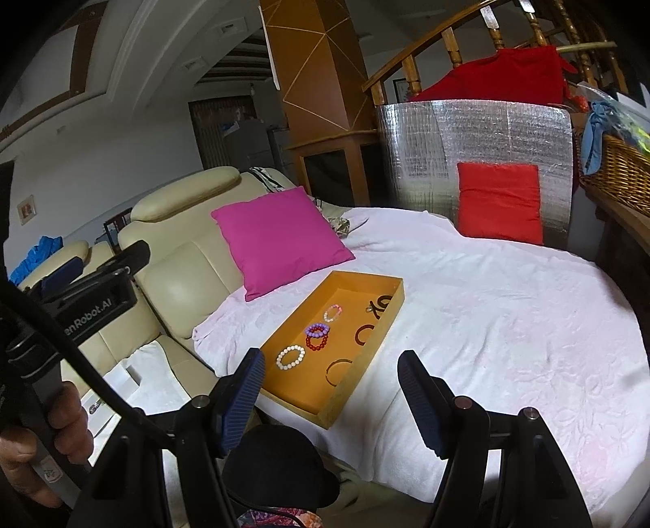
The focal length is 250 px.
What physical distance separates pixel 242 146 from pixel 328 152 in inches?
149.30

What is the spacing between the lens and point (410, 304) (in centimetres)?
58.2

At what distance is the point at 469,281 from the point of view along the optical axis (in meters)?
0.599

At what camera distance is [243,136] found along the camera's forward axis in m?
3.848

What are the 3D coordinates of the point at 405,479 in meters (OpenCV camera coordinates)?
(0.133, 0.336, 0.320)

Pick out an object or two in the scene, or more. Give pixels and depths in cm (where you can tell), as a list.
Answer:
- purple beaded bracelet (317, 330)
- white beaded bracelet (291, 358)
- white bedspread (508, 325): 43.1 cm
- red cushion (500, 203): 83.3 cm
- dark open bangle (365, 333)
- magenta square cushion (280, 240): 80.1 cm

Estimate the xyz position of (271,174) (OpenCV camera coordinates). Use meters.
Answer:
(-0.307, -0.596, 1.211)

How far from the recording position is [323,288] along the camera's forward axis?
0.640 meters

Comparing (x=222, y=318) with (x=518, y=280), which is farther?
(x=222, y=318)

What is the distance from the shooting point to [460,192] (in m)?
1.001

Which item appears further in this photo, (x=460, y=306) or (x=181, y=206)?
(x=181, y=206)

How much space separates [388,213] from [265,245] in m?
0.513

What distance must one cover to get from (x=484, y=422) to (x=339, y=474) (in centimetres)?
66.2

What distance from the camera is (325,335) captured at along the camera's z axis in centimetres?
54.6

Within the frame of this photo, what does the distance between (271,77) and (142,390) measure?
586.9 centimetres

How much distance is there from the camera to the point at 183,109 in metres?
3.136

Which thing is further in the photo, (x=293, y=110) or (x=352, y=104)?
(x=293, y=110)

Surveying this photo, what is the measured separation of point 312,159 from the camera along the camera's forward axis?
1231mm
